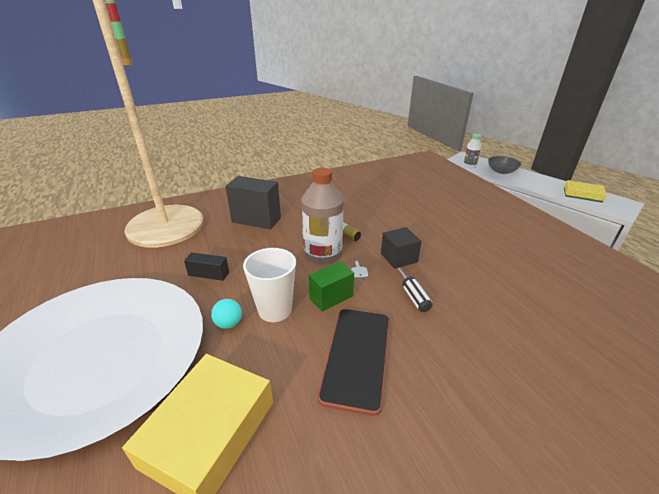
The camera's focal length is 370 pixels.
Question: Is the box at (254,202) farther from the camera than the bottle at (322,219), or is it the other way around?
Answer: The box.

Question: What's the depth to the cube at (400,247) (centimeters)?
Answer: Roughly 59.1 centimeters.

Question: For this image, is the camera closer to the surface at (647,315) or not, when compared with the plate at (91,364)?
Answer: No.

Question: closer one? the surface at (85,292) / the surface at (338,373)
Answer: The surface at (338,373).

Question: If I'm looking through this camera, how far away is the surface at (201,300) (centimeters)?
Answer: Roughly 55.3 centimeters.

Question: What is the depth value of the surface at (256,264) (centimeters)?
Answer: Roughly 51.2 centimeters.

Question: Compare the depth of the surface at (301,258) and the surface at (558,423); which is closer to the camera?
Answer: The surface at (558,423).

